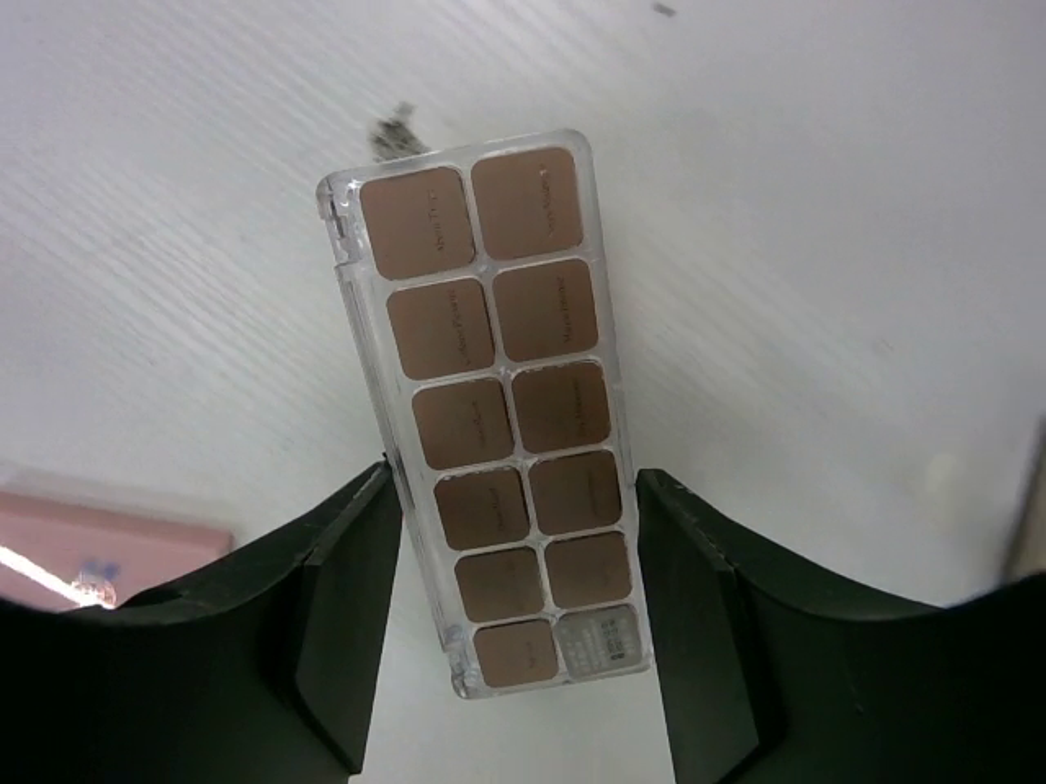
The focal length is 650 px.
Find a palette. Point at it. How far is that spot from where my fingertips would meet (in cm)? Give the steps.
Where the fingertips would meet: at (517, 479), depth ~ 14.9 cm
Palette: at (469, 245), depth ~ 12.2 cm
Forward = object depth - fingertip depth = 12.2 - 14.9 = -2.7 cm
Right of the fingertips ~ -0.9 cm
Down from the fingertips ~ -4.8 cm
Distance = sqrt(forward**2 + right**2 + down**2) = sqrt((-2.7)**2 + (-0.9)**2 + (-4.8)**2) = 5.6 cm
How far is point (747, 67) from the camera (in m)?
0.15
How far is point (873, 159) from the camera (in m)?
0.16
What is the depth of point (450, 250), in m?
0.12
